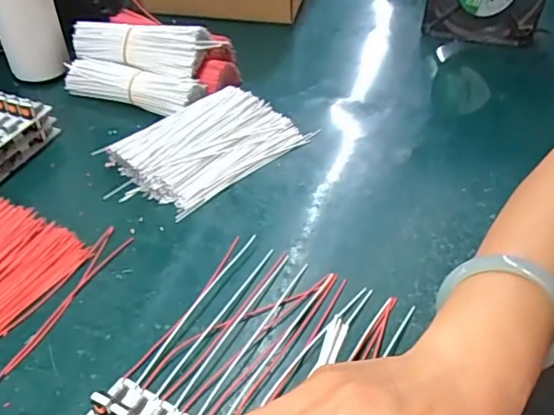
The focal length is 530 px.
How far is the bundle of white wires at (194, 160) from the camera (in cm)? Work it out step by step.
Edges: (135, 188), (271, 105)
True span ≈ 14.2 cm
Span in the image = √((271 - 135)² + (188 - 105)²) = 159 px
Depth = focal length · true span / span in the image = 530 · 14.2 / 159 = 47.3 cm
